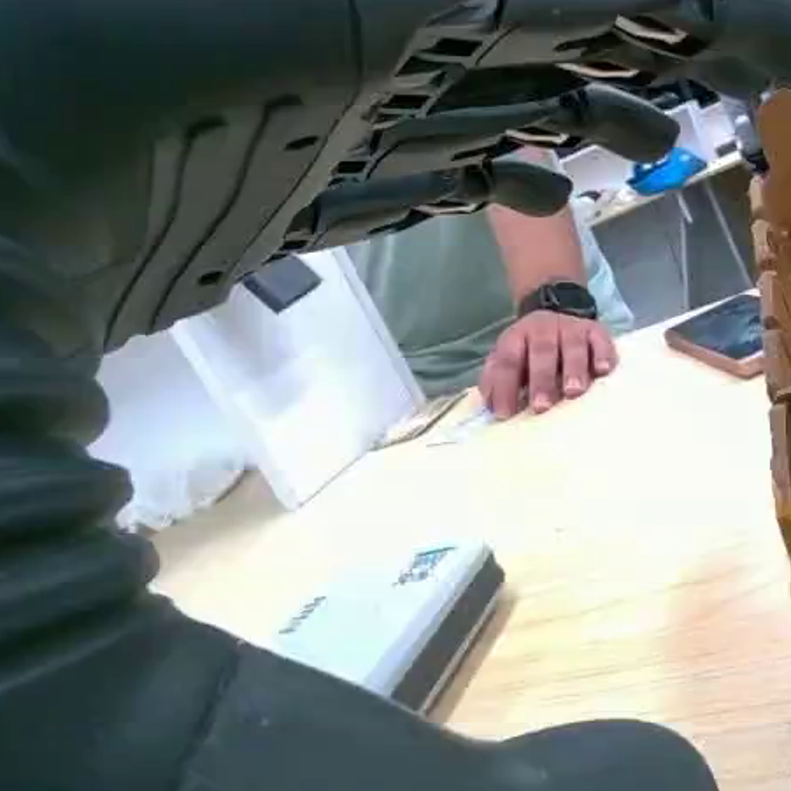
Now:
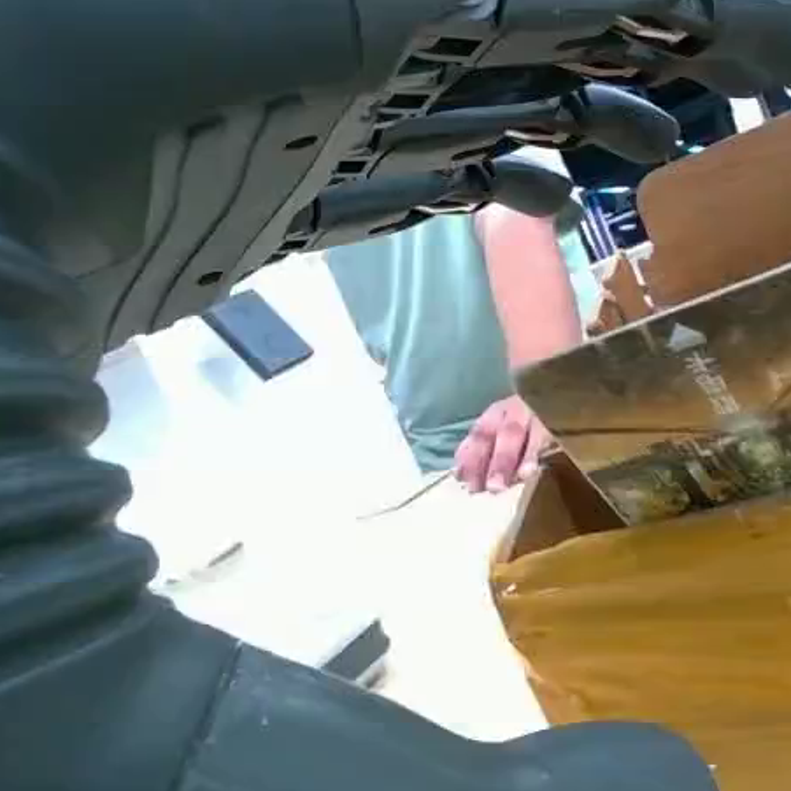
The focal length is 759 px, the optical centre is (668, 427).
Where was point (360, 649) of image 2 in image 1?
[479, 590]
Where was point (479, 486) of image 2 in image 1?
[511, 410]
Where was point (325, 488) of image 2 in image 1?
[337, 419]
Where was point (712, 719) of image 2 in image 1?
out of view
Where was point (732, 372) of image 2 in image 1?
out of view
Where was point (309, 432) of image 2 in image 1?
[315, 362]
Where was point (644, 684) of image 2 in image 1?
out of view
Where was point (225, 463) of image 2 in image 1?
[239, 400]
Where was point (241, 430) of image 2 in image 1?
[249, 364]
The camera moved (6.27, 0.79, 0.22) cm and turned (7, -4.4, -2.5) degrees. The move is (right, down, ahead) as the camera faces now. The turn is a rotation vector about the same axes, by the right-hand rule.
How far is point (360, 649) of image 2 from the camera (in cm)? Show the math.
Match in image 1: (479, 590)
Lens distortion: small
With the camera's turn undone = (479, 590) rotated by (-7, 4.4, 2.5) degrees = (526, 679)
Parallax in x = 526 - 360 = 166 px
Pixels from centre = 526 - 668 = -142 px
Depth = (focal length · move right - pixels from centre · move ahead) / parallax = (759 · 6.27 - (-142) · 0.22) / 166 = (4758.93 - (-31.24)) / 166 = 4790.17 / 166 = 28.9 cm
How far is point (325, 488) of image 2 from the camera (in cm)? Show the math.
Match in image 1: (337, 419)
Lens distortion: small
With the camera's turn undone = (337, 419) rotated by (-7, 4.4, 2.5) degrees = (401, 498)
Parallax in x = 401 - 325 = 76 px
Pixels from centre = 401 - 668 = -267 px
Depth = (focal length · move right - pixels from centre · move ahead) / parallax = (759 · 6.27 - (-267) · 0.22) / 76 = (4758.93 - (-58.74)) / 76 = 4817.67 / 76 = 63.4 cm
